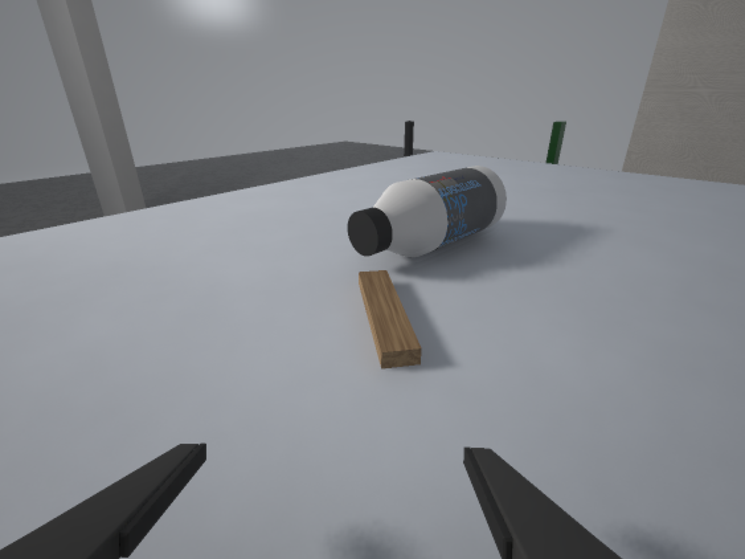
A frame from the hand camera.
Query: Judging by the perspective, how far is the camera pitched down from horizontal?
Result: 27 degrees.
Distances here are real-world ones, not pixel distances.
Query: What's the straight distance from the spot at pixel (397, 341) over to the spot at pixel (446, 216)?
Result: 0.115 metres.
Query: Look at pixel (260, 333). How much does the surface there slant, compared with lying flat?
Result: 0 degrees.
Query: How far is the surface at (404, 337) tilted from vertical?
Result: 90 degrees.
